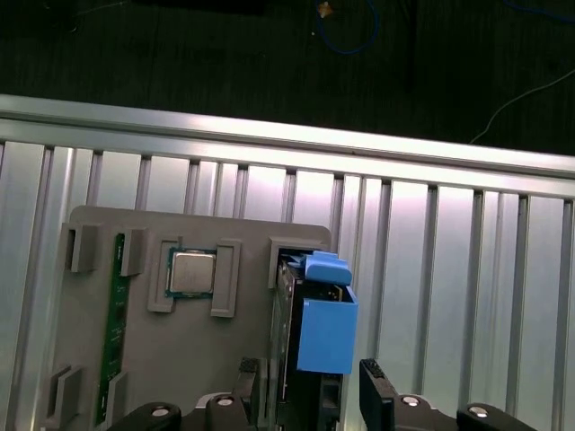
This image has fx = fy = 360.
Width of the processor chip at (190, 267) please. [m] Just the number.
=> 0.032
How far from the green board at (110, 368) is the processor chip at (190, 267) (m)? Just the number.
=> 0.090
